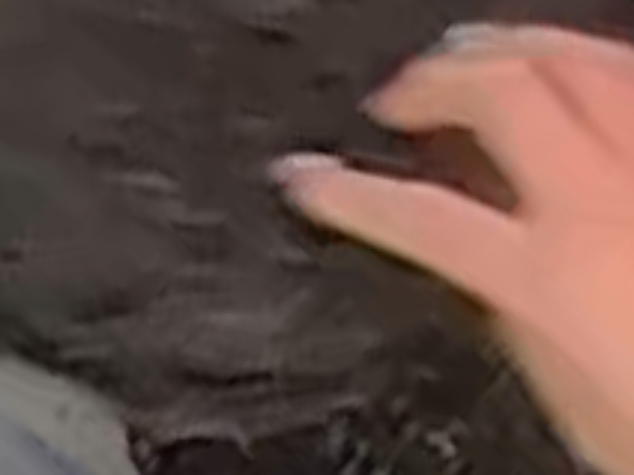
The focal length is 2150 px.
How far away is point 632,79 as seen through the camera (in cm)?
54.0

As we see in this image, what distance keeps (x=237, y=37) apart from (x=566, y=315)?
0.480 feet

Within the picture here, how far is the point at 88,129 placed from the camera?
59.9 centimetres

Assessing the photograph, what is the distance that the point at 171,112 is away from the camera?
603 mm

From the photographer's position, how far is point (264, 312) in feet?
1.827

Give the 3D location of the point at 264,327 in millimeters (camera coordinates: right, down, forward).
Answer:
(-13, 23, 556)

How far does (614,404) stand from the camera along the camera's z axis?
1.692 ft

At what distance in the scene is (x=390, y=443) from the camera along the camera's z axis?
2.166 feet

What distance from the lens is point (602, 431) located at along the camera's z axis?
0.520 metres

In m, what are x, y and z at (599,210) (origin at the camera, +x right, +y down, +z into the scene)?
(0.070, -0.007, 0.529)

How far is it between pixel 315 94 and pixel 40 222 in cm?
8.4

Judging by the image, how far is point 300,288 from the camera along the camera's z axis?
560 mm

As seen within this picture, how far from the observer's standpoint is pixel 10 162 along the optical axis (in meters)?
0.592

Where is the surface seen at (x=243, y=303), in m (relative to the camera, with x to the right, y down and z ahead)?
(-0.019, 0.017, 0.559)
